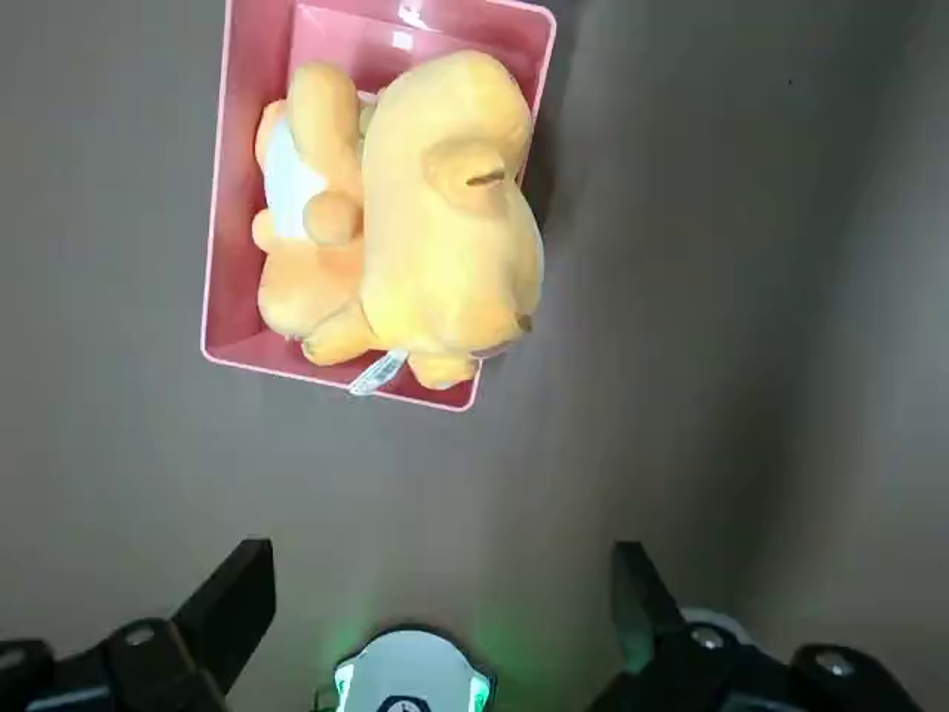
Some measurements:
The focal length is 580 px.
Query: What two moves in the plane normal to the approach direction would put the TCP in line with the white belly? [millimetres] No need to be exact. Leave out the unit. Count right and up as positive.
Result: (-140, 154)
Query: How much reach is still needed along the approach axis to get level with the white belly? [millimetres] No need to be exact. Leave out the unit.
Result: 305
